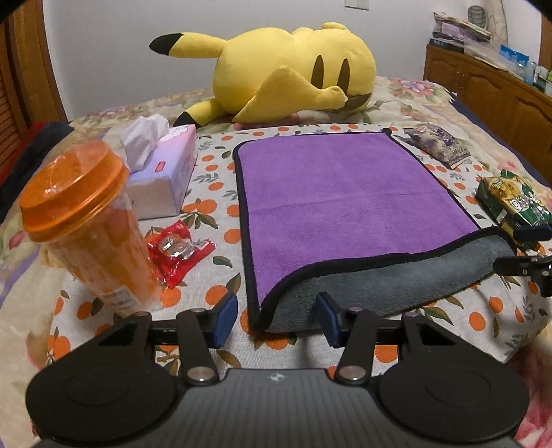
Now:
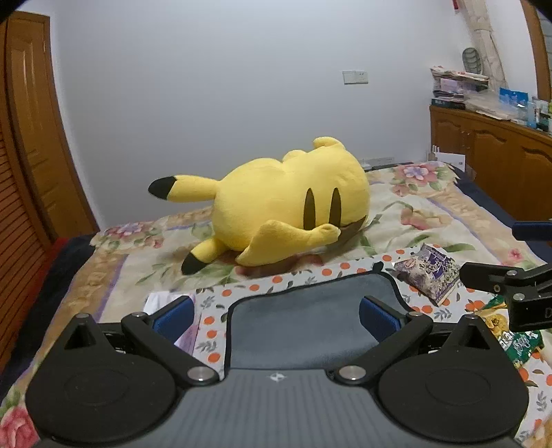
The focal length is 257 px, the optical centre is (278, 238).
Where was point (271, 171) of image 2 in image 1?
[281, 36]
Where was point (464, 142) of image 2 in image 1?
[458, 81]
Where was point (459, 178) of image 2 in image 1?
[454, 100]
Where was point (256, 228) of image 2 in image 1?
[264, 77]
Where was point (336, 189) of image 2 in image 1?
[346, 59]
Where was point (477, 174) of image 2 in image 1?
hidden
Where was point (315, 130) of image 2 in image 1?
hidden
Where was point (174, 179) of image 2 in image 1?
[180, 35]
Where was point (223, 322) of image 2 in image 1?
[226, 158]
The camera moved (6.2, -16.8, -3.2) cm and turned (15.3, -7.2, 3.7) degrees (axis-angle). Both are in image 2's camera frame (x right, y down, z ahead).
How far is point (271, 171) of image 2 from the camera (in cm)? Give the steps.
Match in image 1: (281, 36)
Lens distortion: too large to triangulate
Depth ≈ 57.6 cm
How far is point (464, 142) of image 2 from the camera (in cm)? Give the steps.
Match in image 1: (458, 81)
Lens distortion: too large to triangulate
Depth ≈ 123.9 cm
